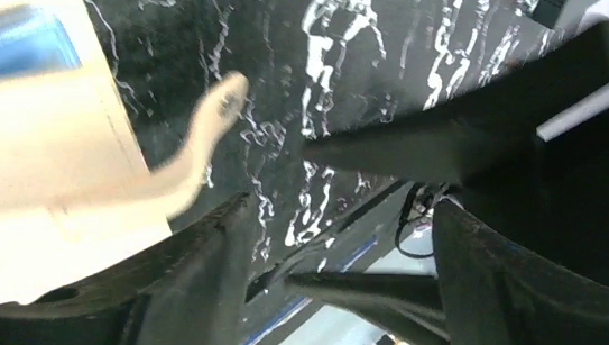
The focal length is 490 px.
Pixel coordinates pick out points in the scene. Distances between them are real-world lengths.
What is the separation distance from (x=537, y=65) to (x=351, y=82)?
0.148 metres

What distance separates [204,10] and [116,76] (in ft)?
0.134

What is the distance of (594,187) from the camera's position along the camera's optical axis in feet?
0.463

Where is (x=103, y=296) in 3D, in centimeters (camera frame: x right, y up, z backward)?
(-3.0, -1.8, -7.6)

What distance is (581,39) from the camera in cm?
14.9

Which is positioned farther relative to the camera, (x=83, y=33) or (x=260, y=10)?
(x=260, y=10)

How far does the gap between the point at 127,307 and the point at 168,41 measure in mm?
136

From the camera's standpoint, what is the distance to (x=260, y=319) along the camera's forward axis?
1.403 feet

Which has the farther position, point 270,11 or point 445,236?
point 270,11

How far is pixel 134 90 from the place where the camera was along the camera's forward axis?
18.7cm

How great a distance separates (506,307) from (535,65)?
0.364 ft

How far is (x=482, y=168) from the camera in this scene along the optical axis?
182mm

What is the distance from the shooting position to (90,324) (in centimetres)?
5.7

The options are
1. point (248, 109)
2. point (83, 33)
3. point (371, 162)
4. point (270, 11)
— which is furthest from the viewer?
point (248, 109)

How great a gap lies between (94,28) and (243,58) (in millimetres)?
70

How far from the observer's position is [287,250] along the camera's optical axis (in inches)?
14.95

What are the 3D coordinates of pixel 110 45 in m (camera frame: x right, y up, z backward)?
(-0.065, 0.043, -0.168)

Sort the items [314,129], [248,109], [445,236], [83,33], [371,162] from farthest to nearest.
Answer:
[314,129] > [248,109] > [371,162] > [83,33] > [445,236]

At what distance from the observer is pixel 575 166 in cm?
14.9

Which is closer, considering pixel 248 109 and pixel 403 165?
pixel 403 165

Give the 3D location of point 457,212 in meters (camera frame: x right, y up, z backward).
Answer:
(0.039, -0.010, -0.121)

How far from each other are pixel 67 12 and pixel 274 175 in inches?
6.50

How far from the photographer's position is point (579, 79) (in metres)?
0.145
